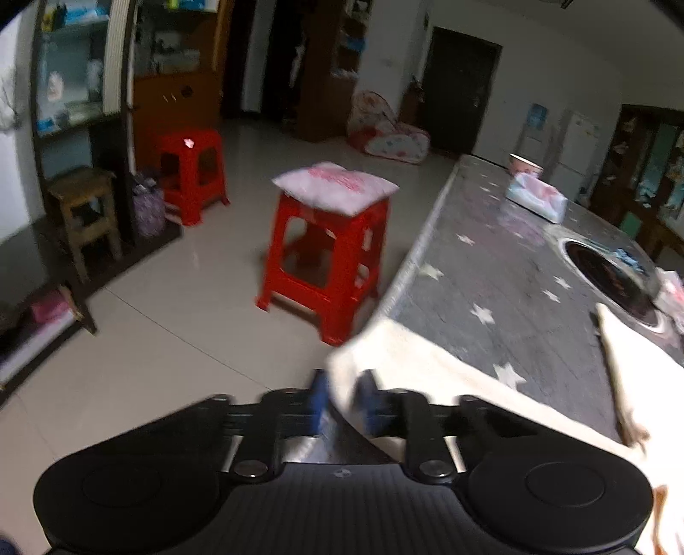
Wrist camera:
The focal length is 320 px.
Give the depth of point (x=240, y=166) relative to the camera. Measure in m. Answer in JSON.

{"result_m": 2.33}

Tell me if point (x=611, y=380) is farther away than point (x=378, y=133). Answer in JSON.

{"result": false}

So how much further back is point (x=408, y=60) than point (x=588, y=404), then, in m? Answer in JSON.

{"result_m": 2.99}

What distance separates point (x=514, y=149) from the camera, in m? Answer in JSON.

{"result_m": 3.81}

